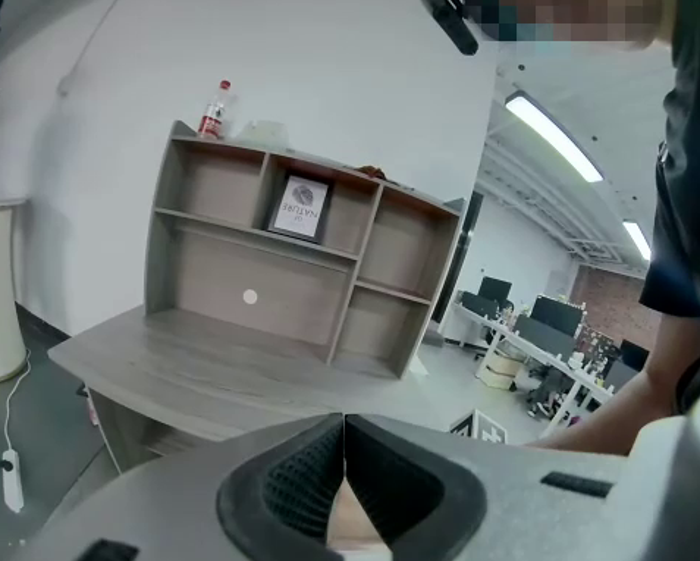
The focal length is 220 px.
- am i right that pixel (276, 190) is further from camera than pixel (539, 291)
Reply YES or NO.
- NO
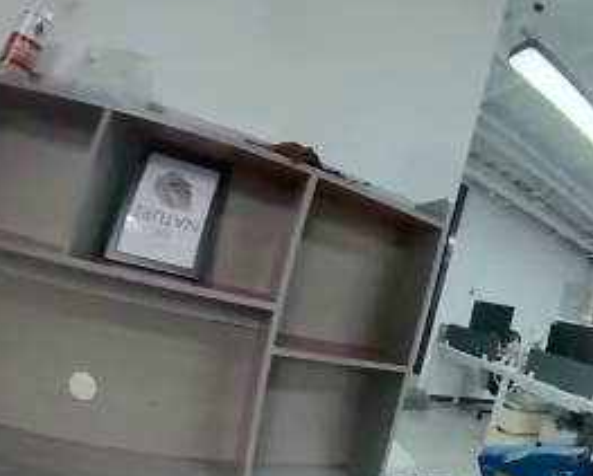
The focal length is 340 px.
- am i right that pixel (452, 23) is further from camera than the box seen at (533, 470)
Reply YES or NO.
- YES
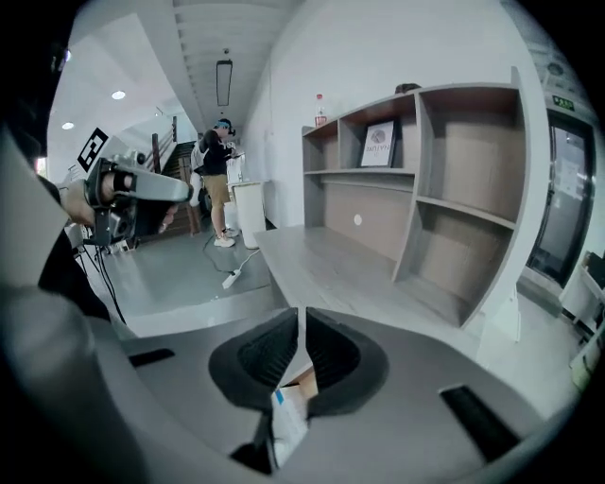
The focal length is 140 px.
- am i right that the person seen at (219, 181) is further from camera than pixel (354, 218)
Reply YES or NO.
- YES
